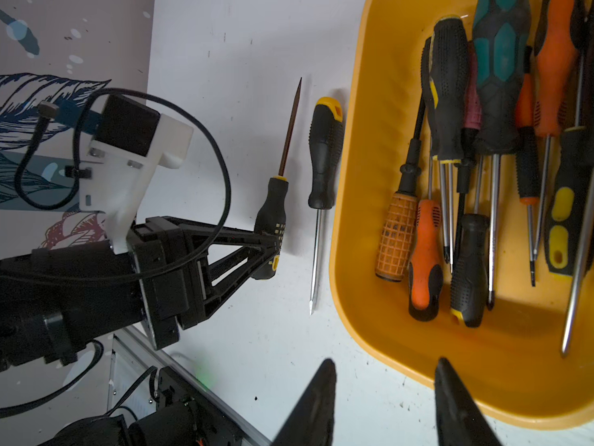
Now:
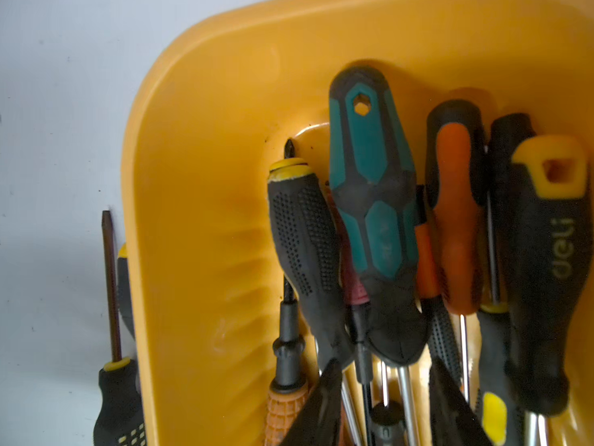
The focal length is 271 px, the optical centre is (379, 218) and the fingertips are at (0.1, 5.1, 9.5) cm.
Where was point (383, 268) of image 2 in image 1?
[500, 74]
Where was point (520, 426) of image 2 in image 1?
[583, 196]
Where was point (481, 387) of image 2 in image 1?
[555, 189]
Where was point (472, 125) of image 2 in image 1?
out of view
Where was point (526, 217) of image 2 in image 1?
out of view
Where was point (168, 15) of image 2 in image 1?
out of view
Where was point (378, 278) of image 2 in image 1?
[495, 83]
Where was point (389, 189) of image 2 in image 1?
[514, 16]
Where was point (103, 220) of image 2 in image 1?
[298, 86]
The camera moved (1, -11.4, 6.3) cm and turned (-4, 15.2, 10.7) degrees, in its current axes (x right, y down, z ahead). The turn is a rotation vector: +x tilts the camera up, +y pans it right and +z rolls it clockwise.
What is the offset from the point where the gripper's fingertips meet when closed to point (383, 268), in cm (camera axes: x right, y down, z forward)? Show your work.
Match in image 1: (500, 74)
Lens distortion: small, but non-square pixels can throw off triangulation
Depth by eye ≈ 9.8 cm
Right of the camera = (x − centre x) × depth / focal length = (383 − 379) × 9.8 / 271 = 0.1 cm
Down from the camera = (y − centre y) × depth / focal length = (268 − 218) × 9.8 / 271 = 1.8 cm
From the fingertips = (right, down, depth) − fingertips = (0.1, 1.8, 9.8) − (0.1, 5.1, 9.5) = (0.0, -3.3, 0.3) cm
If I closed now, would that point be between the fingertips? no
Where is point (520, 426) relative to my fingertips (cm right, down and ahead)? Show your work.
Match in image 1: (583, 196)
Lens distortion: small
Corrected for the turn = (583, 196) rotated by (4, -15.2, -10.7) degrees = (481, 155)
Parallax in y = 155 − 426 = -271 px
Pixels from centre = 155 − 218 = -63 px
Depth = (focal length × move down − pixels from centre × move ahead) / parallax = (271 × (-11.4) − (-63) × 6.3) / (-271) = (-3089.4 − (-396.9)) / (-271) = -2692.5 / (-271) = 9.9 cm
Right of the camera ≈ 5.2 cm
Down from the camera ≈ 7.1 cm
From the fingertips = (right, down, depth) − fingertips = (5.2, 7.1, 9.9) − (0.1, 5.1, 9.5) = (5.1, 2.0, 0.4) cm
If I closed now, would that point be between the fingertips? no
